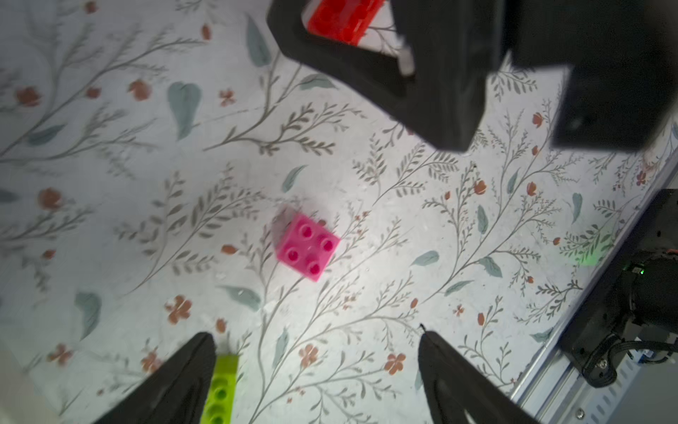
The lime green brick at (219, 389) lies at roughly 14.1 centimetres from the camera.
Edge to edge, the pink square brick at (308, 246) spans 3.5 centimetres.
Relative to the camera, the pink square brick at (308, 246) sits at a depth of 15.3 centimetres.
